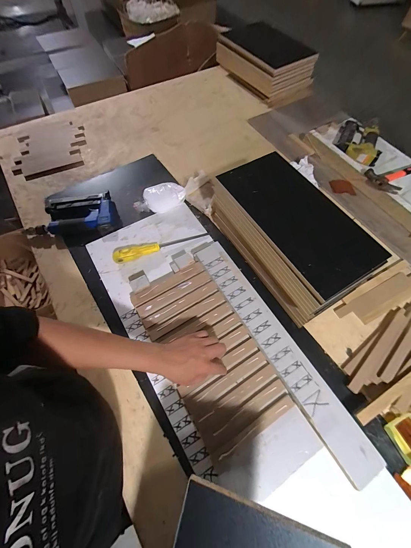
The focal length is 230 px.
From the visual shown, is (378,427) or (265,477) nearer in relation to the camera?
(265,477)

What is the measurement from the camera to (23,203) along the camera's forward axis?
2.249 ft

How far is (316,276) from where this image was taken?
71.8cm

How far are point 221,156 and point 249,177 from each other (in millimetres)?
342

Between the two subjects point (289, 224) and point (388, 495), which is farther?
point (289, 224)

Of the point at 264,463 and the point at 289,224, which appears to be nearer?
the point at 264,463

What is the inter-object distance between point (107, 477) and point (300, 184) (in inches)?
26.02

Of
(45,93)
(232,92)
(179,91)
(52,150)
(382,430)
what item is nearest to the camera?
(382,430)

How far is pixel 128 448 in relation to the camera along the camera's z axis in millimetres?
442

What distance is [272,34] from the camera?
0.919m

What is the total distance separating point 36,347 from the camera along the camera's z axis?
1.035 feet

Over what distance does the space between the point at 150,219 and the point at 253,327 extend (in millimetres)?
399

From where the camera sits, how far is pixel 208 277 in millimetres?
561

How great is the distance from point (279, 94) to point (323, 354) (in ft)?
3.317

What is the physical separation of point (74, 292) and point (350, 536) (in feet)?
2.302

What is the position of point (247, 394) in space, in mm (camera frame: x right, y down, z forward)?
(81, 233, 449)

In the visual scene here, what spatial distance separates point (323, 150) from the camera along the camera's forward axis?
79.8cm

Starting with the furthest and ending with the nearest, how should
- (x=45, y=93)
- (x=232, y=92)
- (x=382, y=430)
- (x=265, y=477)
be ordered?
1. (x=45, y=93)
2. (x=232, y=92)
3. (x=382, y=430)
4. (x=265, y=477)

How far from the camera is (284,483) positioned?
0.400 meters

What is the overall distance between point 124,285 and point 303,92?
110.4 centimetres

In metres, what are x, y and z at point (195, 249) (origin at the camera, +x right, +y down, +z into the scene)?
(-0.027, -0.066, 0.616)

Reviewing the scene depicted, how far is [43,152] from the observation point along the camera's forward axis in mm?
737

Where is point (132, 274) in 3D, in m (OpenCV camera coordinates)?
(-0.181, 0.002, 0.574)
